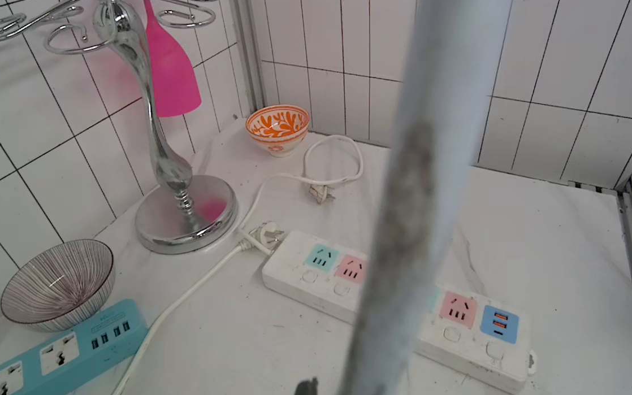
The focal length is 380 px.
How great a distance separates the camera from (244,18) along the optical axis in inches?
29.31

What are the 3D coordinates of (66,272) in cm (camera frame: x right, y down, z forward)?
(-30.7, 8.6, 48.2)

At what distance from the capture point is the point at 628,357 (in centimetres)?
38.4

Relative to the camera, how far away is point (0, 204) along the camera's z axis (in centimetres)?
46.7

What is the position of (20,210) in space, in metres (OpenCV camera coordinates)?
(-0.369, 0.015, 0.487)

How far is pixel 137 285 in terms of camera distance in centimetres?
49.0

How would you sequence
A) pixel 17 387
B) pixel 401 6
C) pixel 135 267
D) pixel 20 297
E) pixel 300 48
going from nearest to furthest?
pixel 17 387 → pixel 20 297 → pixel 135 267 → pixel 401 6 → pixel 300 48

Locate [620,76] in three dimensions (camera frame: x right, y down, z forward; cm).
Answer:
(43.6, -16.3, 52.6)

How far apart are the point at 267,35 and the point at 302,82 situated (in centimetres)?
11.0

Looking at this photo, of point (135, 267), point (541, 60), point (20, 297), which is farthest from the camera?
point (541, 60)

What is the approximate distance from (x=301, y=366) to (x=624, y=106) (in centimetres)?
57.0

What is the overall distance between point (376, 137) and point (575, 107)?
0.341 meters

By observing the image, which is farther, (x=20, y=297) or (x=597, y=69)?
(x=597, y=69)

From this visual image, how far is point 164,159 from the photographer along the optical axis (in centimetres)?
50.5

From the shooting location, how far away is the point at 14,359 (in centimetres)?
40.0

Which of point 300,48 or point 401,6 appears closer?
point 401,6

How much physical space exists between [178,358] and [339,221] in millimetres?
261

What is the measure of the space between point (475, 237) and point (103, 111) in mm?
552

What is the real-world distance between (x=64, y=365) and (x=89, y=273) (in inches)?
4.72

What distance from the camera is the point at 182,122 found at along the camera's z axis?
694 mm

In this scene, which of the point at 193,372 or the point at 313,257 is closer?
the point at 193,372

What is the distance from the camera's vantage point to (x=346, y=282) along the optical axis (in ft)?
1.443

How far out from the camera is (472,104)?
0.047 m
